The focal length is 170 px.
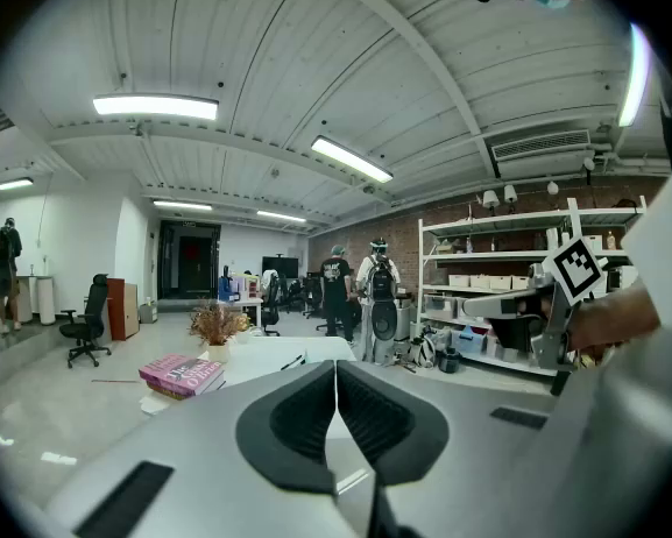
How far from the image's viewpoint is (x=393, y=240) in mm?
3541

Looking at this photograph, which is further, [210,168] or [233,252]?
[233,252]

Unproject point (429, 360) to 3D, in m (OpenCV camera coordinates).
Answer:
(1.177, 1.136, 1.901)

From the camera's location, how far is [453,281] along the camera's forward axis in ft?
6.743

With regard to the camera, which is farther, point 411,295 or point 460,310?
point 411,295

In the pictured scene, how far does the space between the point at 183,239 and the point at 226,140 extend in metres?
3.655

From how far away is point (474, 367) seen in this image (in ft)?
5.532

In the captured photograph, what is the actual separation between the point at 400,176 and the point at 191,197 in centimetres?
406.1

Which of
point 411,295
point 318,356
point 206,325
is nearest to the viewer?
point 206,325

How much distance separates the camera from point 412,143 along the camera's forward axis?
193.6cm

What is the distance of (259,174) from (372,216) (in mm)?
2497

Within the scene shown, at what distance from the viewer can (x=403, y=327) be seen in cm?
277.6

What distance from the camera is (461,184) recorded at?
2.484 meters

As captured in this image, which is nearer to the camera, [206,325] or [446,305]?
[206,325]

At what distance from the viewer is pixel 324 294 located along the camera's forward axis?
8.828 ft

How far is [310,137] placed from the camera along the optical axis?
1.951m

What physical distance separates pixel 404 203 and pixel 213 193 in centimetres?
398.4

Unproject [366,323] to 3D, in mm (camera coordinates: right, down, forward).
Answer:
(373, 663, 2075)

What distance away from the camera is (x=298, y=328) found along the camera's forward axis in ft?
10.941

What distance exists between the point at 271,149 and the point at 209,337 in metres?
2.399

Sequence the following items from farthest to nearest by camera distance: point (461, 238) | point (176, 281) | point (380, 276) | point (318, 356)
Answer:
point (176, 281)
point (461, 238)
point (380, 276)
point (318, 356)

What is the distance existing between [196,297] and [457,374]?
572.0cm

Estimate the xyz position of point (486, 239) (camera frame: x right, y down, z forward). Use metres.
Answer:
(2.167, -0.449, 2.094)
